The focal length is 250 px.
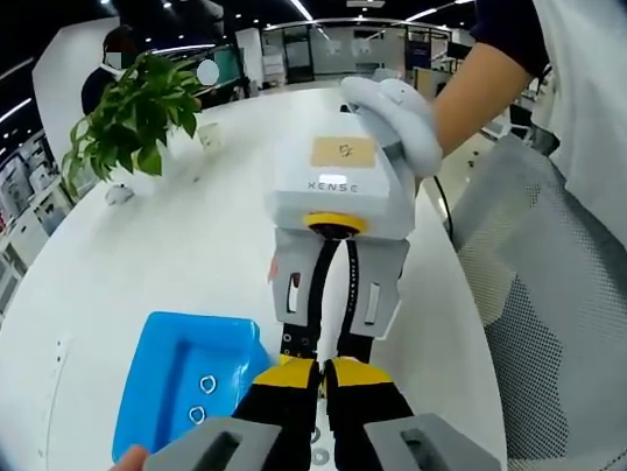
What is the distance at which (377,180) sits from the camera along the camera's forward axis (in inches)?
3.51

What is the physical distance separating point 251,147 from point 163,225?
0.344 meters

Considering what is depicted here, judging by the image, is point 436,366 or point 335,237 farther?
point 436,366

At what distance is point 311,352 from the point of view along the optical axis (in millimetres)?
147

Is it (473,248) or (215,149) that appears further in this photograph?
(215,149)

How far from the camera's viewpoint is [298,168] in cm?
9.5

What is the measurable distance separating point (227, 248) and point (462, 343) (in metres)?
0.319

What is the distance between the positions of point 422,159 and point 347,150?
0.034m

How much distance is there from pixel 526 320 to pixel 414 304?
0.469ft

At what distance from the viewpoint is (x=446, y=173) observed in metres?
2.024

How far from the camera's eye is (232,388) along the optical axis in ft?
0.618

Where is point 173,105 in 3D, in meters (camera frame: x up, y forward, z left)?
(0.269, 0.394, 0.287)

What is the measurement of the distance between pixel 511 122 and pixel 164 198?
2.353 metres

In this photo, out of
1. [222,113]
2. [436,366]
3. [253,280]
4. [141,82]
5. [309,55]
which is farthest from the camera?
[309,55]

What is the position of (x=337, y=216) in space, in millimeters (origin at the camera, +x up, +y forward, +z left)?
(8, 98, -9)

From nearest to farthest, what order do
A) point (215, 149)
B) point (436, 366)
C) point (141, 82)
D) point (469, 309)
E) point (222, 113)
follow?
1. point (436, 366)
2. point (469, 309)
3. point (141, 82)
4. point (215, 149)
5. point (222, 113)

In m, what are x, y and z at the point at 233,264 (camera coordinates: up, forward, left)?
(-0.037, 0.314, 0.106)

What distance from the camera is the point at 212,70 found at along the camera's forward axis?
51.18 inches

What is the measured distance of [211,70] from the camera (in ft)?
4.282

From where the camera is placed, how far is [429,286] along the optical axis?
254mm

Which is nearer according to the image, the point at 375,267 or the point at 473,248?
the point at 375,267

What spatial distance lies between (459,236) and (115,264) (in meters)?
0.581

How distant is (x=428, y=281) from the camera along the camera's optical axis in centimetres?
25.9
